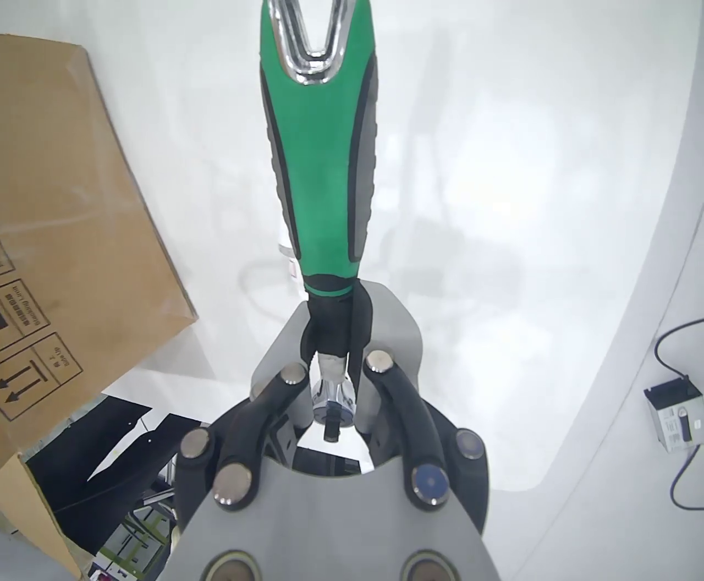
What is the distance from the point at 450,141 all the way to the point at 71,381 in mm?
299

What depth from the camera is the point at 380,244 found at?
18.2cm

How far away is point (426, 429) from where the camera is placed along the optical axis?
0.068 meters

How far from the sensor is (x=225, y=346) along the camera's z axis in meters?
0.288

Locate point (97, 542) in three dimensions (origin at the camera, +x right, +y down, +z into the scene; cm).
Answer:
(-63.6, 65.6, 61.6)

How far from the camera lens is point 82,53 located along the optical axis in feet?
0.571

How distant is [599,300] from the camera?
0.155 m

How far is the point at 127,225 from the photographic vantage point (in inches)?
8.83

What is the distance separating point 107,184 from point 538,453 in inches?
17.05

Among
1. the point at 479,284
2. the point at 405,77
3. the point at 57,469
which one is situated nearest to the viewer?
the point at 405,77

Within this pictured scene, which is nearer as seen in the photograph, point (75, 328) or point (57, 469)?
point (75, 328)

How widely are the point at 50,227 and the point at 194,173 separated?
0.344 feet

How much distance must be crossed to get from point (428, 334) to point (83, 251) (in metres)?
0.271

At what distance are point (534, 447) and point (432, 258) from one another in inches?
7.74

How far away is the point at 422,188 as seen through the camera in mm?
158

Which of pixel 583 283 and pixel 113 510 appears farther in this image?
pixel 113 510

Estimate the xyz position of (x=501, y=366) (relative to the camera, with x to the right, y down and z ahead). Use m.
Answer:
(0.120, 0.059, 0.197)

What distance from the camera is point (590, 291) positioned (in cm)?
15.5

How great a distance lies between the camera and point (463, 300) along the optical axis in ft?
0.601

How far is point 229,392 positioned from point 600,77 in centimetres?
40.9

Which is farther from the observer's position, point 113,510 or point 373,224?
point 113,510

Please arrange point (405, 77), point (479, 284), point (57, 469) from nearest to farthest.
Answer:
point (405, 77)
point (479, 284)
point (57, 469)

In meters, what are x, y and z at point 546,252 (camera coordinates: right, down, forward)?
(0.121, -0.021, 0.153)
